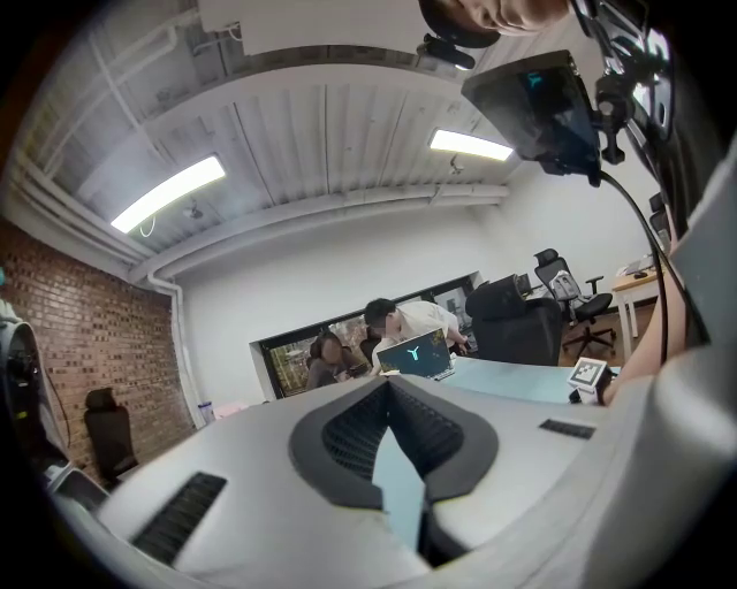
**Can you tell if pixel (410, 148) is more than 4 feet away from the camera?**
yes

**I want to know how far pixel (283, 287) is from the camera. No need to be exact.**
6 feet

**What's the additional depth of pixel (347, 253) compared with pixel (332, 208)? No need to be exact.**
2 feet

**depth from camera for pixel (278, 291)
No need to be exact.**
6 feet

